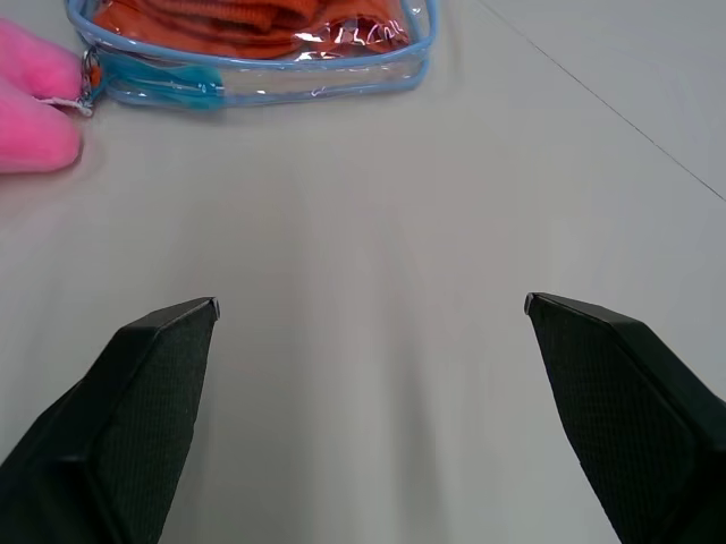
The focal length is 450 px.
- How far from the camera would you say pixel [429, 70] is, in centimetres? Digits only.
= 27.8
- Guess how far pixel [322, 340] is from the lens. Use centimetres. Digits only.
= 19.0
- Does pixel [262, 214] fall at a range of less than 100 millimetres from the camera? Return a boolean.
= False
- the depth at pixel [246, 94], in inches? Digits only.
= 9.4
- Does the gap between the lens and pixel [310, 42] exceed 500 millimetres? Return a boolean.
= False
